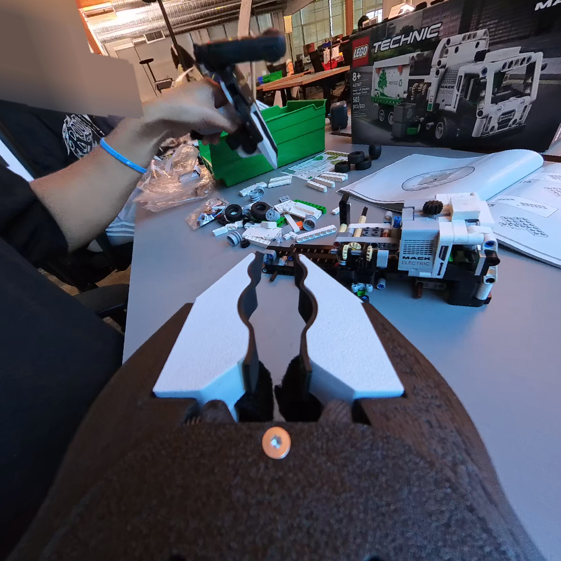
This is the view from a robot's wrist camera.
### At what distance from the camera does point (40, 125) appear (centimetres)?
Roughly 71.7 centimetres.

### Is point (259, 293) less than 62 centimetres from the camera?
yes

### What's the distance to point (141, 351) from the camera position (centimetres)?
The camera is 7.4 centimetres from point (141, 351).

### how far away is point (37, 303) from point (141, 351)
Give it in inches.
It's about 8.9 inches.

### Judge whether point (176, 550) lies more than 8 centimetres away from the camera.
no

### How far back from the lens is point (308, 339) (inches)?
Close to 3.1 inches.

